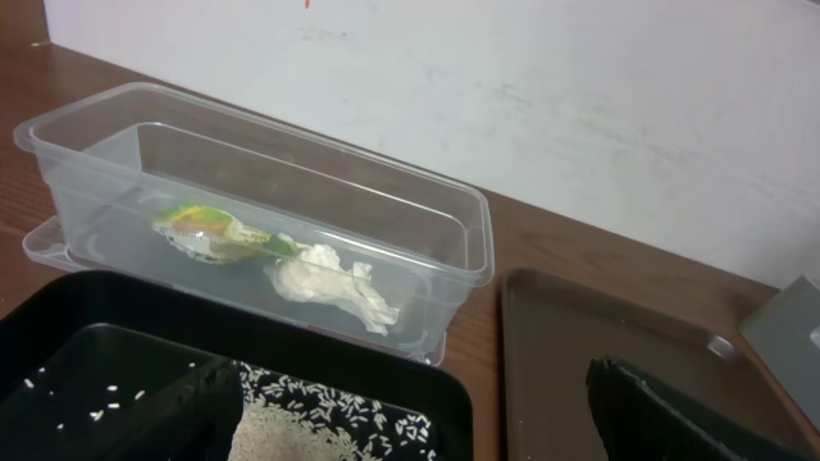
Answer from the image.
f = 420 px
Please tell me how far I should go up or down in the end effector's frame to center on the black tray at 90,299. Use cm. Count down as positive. 8.1
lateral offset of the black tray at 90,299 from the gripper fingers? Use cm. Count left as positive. 20.4
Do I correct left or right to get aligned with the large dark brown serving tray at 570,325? right
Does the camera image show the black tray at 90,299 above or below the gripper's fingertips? above
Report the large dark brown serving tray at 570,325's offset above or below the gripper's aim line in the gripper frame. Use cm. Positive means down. 20.1
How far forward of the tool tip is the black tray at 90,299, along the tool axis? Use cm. 14.4
